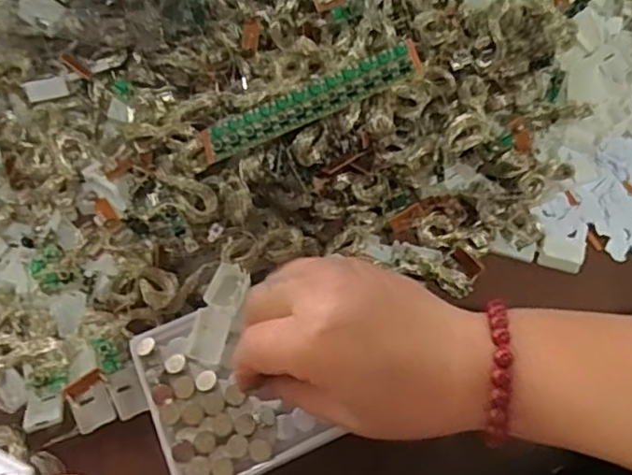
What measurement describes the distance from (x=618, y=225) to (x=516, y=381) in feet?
0.665

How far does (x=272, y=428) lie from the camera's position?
0.318m

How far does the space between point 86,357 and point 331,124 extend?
0.629 ft

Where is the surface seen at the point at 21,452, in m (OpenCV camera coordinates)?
(-0.151, 0.110, 0.320)

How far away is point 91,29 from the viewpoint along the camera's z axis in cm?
42.8

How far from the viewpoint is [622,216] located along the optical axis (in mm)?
401

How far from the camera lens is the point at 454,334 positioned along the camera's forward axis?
0.262m

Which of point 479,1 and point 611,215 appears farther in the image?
point 479,1

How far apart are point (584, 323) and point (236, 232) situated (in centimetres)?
20.3

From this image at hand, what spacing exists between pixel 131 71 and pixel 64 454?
0.862 ft

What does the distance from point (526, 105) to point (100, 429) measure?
13.23 inches

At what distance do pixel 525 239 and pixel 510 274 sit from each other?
0.024m

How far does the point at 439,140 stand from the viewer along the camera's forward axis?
383mm

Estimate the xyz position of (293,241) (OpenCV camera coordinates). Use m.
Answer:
(-0.013, 0.002, 0.365)

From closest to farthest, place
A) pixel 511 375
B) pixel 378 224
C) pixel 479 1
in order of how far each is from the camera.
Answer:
pixel 511 375, pixel 378 224, pixel 479 1

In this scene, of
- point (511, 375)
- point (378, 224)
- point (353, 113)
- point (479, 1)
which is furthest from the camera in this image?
point (479, 1)

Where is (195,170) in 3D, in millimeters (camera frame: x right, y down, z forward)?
(-74, -41, 382)

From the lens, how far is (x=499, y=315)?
0.263m

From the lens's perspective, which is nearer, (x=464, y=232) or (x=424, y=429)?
(x=424, y=429)

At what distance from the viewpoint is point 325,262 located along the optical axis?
29.2 centimetres

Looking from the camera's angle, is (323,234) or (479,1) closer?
(323,234)

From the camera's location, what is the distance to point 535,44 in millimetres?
414

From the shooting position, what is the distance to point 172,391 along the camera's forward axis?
0.324 m
